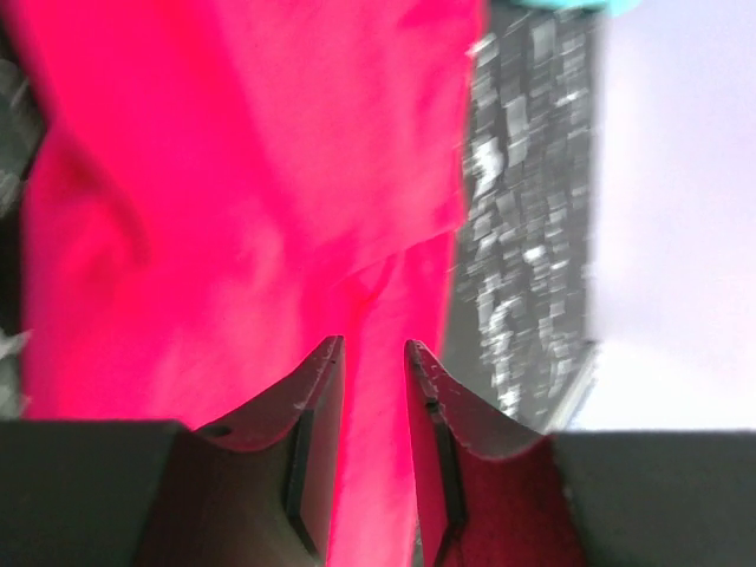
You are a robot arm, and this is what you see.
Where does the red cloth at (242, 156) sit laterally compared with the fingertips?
Estimate: 5.3 cm left.
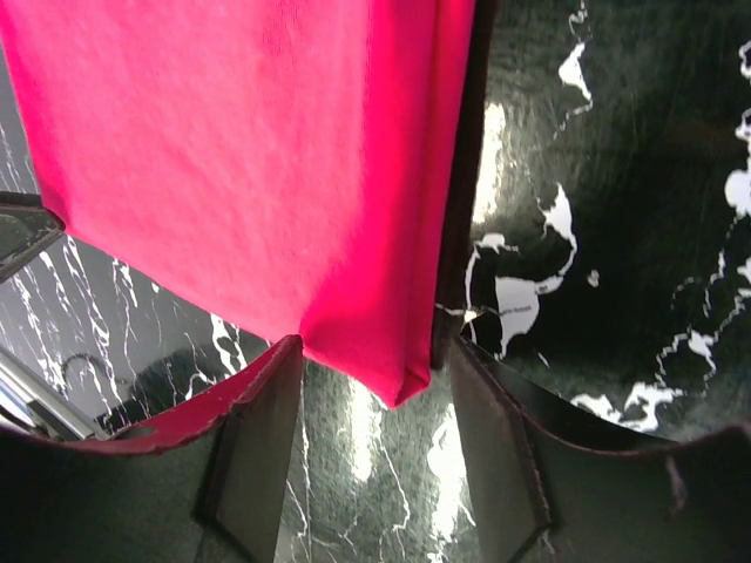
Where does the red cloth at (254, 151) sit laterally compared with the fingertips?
Estimate: 3.8 cm left.
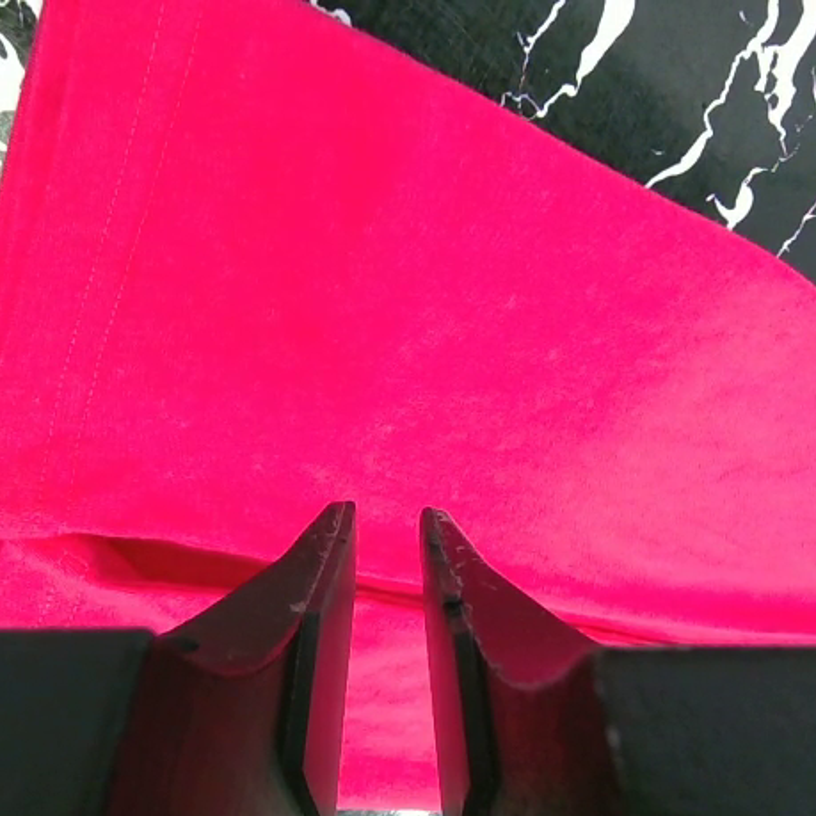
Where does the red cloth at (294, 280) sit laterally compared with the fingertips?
Estimate: 2.4 cm left.
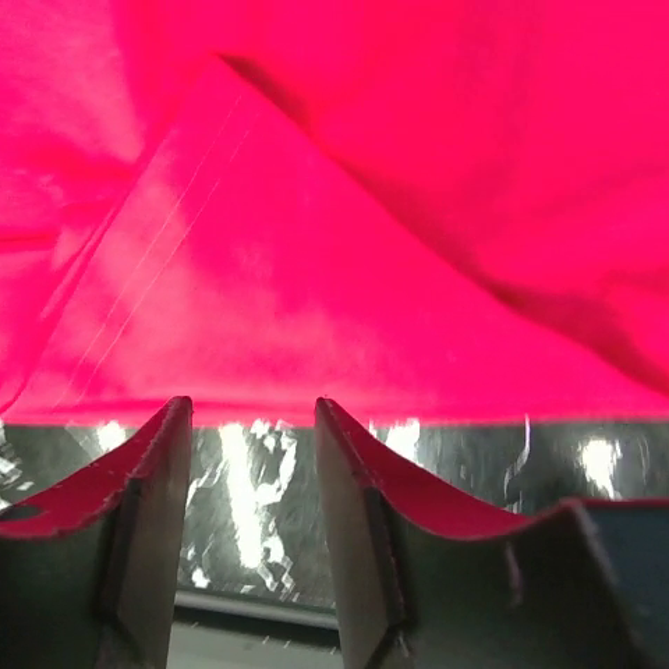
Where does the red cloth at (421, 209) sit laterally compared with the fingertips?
Estimate: 5.1 cm right.
